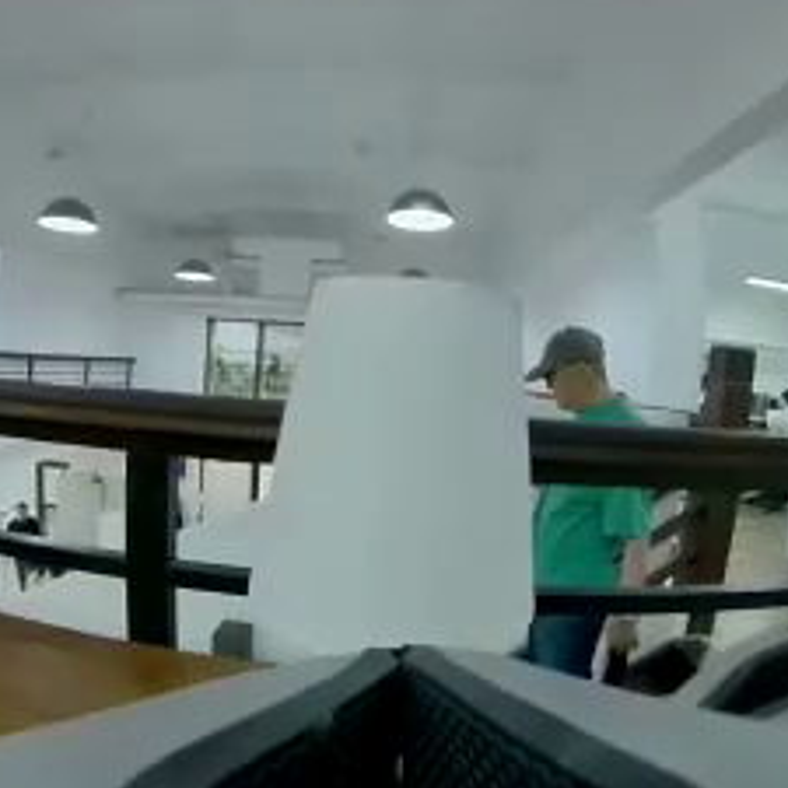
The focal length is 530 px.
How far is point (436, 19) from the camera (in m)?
3.24
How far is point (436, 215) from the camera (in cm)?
391.1
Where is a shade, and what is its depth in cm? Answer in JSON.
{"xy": [397, 520], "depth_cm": 23.7}
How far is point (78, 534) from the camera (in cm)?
719.0
